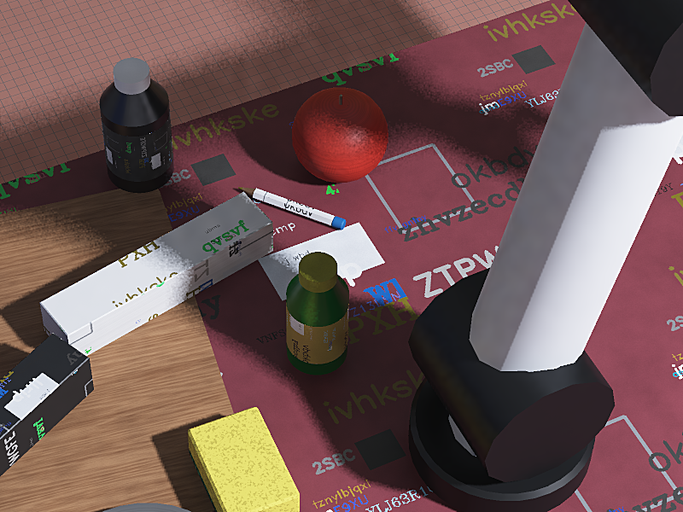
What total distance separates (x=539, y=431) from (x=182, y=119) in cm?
128.3

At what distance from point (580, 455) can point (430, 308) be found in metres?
0.16

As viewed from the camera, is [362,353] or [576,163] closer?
[576,163]

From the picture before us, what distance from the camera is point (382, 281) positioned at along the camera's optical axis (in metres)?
1.55

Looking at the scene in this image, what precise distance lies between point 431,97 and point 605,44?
0.57 m

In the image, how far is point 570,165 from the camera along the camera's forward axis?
1.19 m

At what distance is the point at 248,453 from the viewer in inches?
54.96

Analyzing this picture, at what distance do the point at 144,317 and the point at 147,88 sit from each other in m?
0.19

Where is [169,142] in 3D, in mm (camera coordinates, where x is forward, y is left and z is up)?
(1583, 147, 97)

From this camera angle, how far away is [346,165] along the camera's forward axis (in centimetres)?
156.9

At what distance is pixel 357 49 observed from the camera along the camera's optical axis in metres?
2.61

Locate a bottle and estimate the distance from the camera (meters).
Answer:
(317, 316), 1.426 meters

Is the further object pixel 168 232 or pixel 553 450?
pixel 168 232

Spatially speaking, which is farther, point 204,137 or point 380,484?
point 204,137

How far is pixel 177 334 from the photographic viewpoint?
1.51 meters

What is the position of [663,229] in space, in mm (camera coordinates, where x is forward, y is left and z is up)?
(1588, -276, 22)

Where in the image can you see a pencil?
[295, 207]

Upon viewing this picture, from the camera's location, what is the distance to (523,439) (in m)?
1.33

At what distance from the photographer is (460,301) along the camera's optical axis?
1.35 metres
